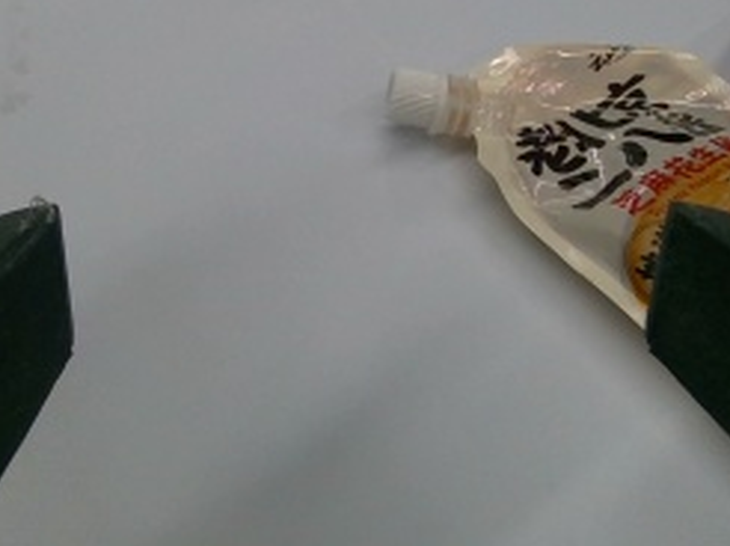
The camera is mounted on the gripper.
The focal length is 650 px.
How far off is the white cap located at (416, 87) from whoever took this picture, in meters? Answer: Around 0.199 m.
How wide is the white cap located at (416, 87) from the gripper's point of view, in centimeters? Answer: Around 1.8 cm.
